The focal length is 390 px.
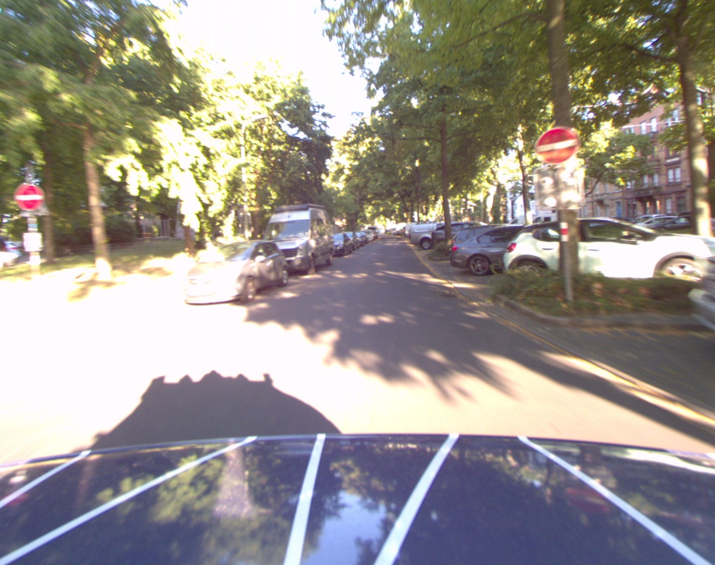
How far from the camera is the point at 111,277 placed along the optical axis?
11.3 meters

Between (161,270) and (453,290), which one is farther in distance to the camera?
(161,270)

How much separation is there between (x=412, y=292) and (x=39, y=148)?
15.1m

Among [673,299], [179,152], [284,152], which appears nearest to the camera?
[673,299]

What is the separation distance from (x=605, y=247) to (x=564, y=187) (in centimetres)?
4100

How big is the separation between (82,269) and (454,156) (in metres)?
19.2

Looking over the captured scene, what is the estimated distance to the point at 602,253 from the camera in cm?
834

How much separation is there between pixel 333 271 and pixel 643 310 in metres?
12.0

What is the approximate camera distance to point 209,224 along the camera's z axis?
75.2ft

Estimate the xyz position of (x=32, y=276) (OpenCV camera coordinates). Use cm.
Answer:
(-1103, -15, 1234)

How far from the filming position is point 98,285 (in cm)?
1075

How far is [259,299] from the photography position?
34.0ft

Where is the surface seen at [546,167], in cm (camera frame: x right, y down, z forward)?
(301, -187, 645)

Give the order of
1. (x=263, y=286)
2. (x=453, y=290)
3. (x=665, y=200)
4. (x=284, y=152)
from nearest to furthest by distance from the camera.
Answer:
(x=263, y=286) < (x=453, y=290) < (x=284, y=152) < (x=665, y=200)

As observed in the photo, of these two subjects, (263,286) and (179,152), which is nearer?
(263,286)

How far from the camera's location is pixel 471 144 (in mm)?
21346

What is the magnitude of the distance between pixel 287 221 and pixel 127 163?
6.94 m

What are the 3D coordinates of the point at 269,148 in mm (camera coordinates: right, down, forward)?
(-4914, -7336, 20465)

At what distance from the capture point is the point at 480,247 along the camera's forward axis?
12053mm

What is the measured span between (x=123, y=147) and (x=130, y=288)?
4.31 m

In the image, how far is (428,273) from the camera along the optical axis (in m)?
14.9

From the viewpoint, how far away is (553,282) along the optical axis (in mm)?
7196

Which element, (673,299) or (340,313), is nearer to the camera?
(673,299)
